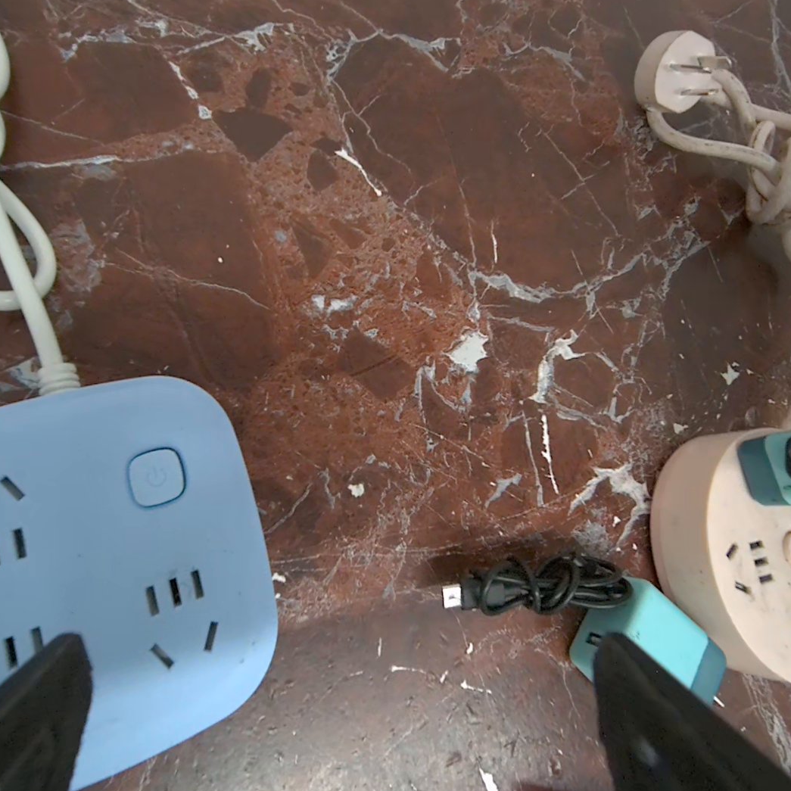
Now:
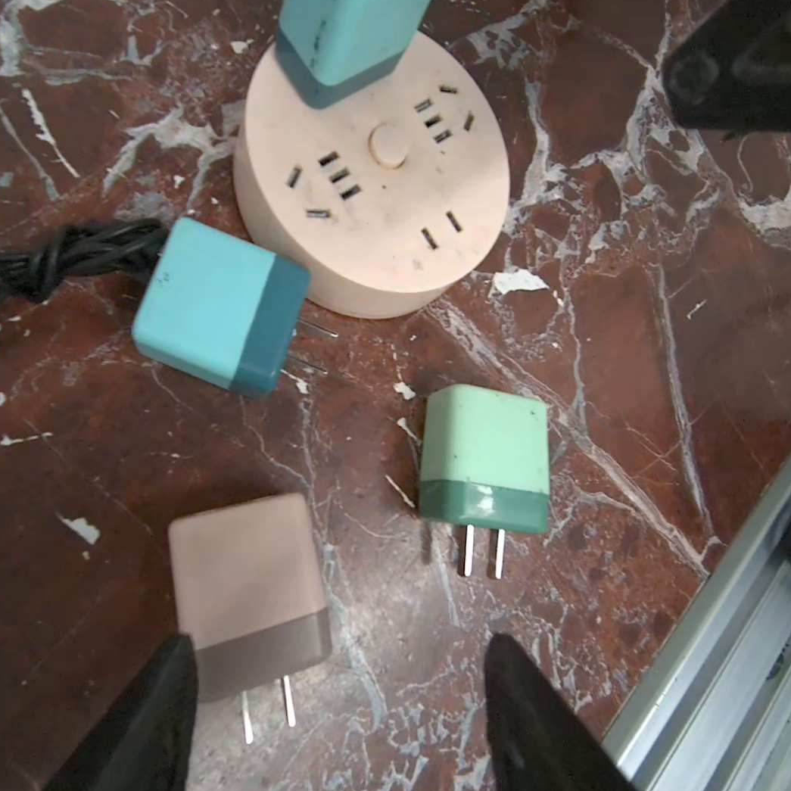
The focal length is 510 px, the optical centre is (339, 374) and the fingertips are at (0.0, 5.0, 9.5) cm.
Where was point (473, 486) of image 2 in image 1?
out of view
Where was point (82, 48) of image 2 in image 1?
[583, 396]
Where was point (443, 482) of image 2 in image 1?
out of view
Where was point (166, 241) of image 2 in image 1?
[637, 605]
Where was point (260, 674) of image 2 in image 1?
out of view
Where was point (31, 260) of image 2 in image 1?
[557, 584]
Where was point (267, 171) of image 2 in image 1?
[716, 540]
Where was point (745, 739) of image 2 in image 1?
out of view
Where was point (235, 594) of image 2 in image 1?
out of view
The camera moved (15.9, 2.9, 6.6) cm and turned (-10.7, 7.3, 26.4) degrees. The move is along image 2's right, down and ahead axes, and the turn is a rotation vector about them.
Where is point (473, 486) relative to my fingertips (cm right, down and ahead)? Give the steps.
In image 1: out of view, so can't triangulate
Estimated depth ~ 17.0 cm
Right of the camera ~ 4.5 cm
Down from the camera ~ 3.5 cm
Offset = (right, down, depth) - fingertips = (4.5, 3.5, 17.0) - (0.0, 5.0, 9.5) = (4.5, -1.5, 7.5) cm
Is that point where the fingertips would close? no
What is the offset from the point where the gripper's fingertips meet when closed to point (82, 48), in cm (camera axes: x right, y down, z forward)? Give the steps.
In image 1: (583, 396)
Lens distortion: small
With the camera's turn undone = (583, 396) rotated by (10.7, -7.3, -26.4) degrees = (478, 210)
Disparity in x = 478 - 82 = 396 px
Pixels from centre = 478 - 339 = 139 px
Depth = (focal length * move right - pixels from centre * move ahead) / disparity = (510 * 15.9 - 139 * 6.6) / 396 = (8109 - 917.4) / 396 = 7191.6 / 396 = 18.2 cm
Right of the camera ~ -9.2 cm
Down from the camera ~ -10.9 cm
Offset = (right, down, depth) - fingertips = (-9.2, -10.9, 18.2) - (0.0, 5.0, 9.5) = (-9.2, -15.9, 8.7) cm
Is that point where the fingertips would close? no
